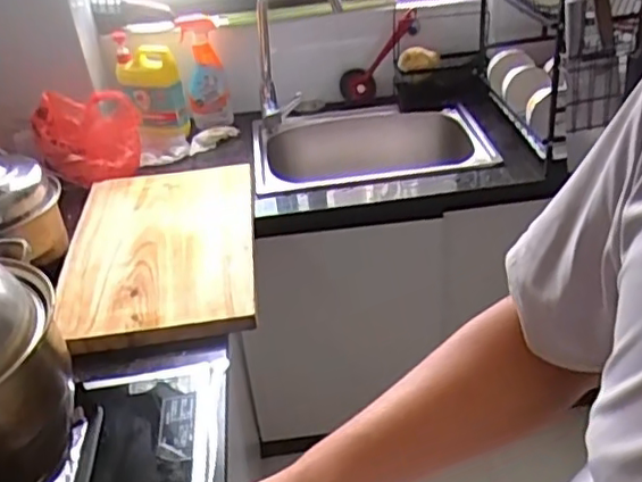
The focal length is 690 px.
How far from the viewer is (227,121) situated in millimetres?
1746

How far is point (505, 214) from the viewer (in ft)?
4.922

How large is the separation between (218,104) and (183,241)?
58.1 centimetres

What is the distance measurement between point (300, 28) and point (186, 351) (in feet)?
3.295

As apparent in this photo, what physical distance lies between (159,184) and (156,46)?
340 mm

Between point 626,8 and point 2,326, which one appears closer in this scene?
point 2,326

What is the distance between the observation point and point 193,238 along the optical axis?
4.090ft

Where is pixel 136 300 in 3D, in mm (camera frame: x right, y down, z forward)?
(-293, 95, 1117)

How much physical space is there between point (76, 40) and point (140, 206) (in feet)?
1.352

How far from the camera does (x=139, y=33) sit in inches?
61.44

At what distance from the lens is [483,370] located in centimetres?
48.6

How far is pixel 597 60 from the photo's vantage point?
4.110ft

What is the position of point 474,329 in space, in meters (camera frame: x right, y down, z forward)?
(0.114, 0.066, 0.505)

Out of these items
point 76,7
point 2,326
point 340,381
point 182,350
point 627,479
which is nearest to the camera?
point 627,479

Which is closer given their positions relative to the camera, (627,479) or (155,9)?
(627,479)

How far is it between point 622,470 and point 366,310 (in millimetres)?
1280

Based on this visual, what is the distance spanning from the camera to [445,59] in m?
1.777

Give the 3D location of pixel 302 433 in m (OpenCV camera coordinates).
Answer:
(-0.046, 0.493, 1.766)

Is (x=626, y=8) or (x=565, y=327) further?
(x=626, y=8)

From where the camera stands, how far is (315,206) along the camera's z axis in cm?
142.4

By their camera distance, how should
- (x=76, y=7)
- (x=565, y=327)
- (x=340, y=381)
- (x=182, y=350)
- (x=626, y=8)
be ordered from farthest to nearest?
(x=340, y=381) → (x=76, y=7) → (x=626, y=8) → (x=182, y=350) → (x=565, y=327)

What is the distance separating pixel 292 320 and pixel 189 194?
1.162 feet

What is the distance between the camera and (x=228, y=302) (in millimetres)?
1086
